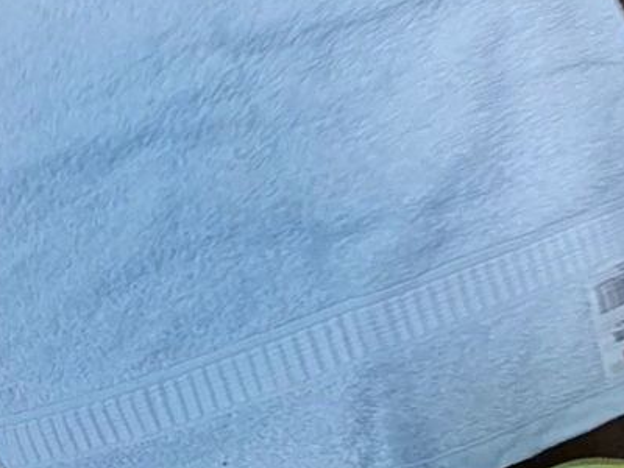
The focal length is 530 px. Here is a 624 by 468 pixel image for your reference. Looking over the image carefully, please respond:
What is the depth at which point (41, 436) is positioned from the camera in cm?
18.9

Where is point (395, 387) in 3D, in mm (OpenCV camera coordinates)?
(32, 57, 190)

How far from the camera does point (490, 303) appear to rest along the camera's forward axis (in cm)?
19.2

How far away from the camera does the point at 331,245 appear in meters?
0.194

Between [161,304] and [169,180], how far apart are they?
48mm

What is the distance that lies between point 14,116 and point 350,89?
141 millimetres

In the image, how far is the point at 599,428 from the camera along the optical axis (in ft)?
0.626

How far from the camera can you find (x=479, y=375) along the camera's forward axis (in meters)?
0.191

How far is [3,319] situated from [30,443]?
55 mm

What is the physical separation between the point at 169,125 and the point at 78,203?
0.048m

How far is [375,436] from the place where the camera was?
18.9 centimetres

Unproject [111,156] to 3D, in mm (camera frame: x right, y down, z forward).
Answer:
(-78, -31, 196)

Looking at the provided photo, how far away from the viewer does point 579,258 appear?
0.637 feet

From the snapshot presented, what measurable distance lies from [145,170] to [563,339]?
17.7cm

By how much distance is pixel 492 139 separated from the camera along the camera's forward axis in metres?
0.197

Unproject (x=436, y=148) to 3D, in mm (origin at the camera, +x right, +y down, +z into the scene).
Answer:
(48, -32, 197)

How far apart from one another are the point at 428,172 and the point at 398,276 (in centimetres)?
4.1

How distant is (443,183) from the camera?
0.196m
